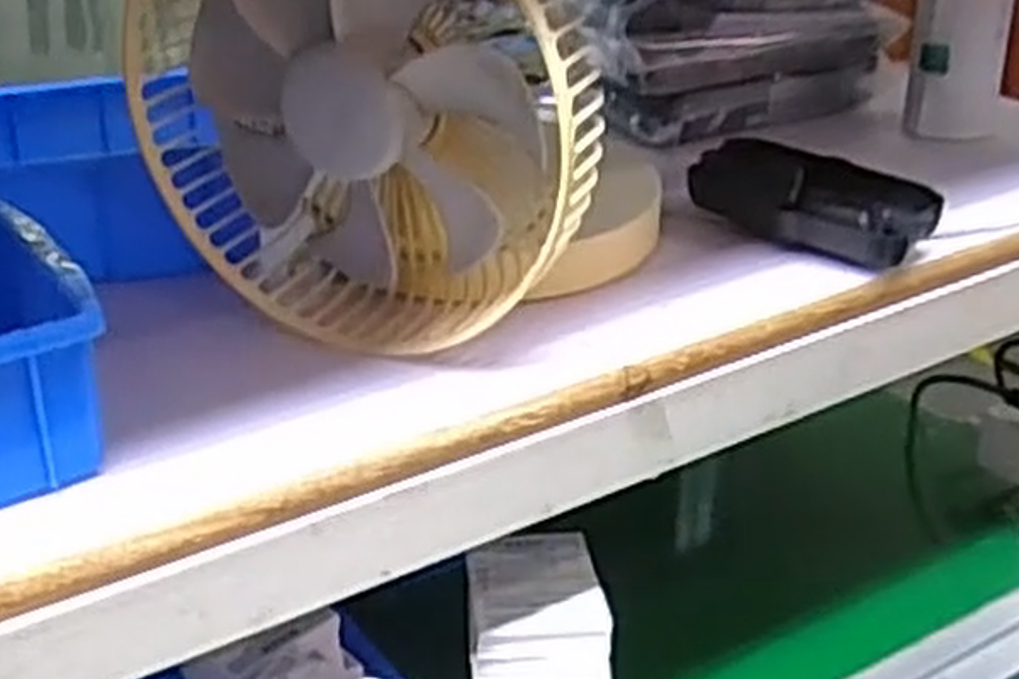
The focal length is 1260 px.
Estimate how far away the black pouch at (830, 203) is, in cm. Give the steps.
Edges: (689, 166), (931, 234)
Physical size: about 11.7 cm
Size in pixels = sqrt((931 - 689)^2 + (234 - 166)^2) = 251 px
Depth = focal length * physical size / size in pixels = 1260 * 11.7 / 251 = 58.7 cm
